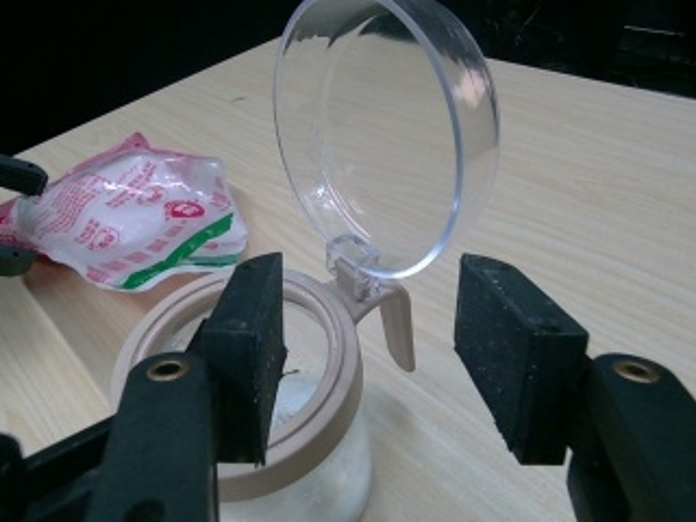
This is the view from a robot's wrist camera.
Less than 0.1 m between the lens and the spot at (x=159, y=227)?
No.
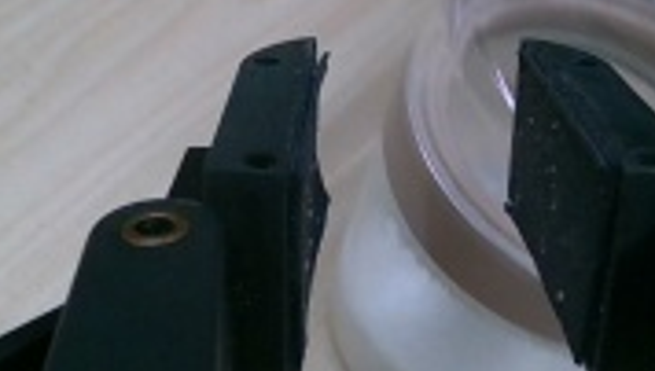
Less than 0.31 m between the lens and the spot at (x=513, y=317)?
Yes.
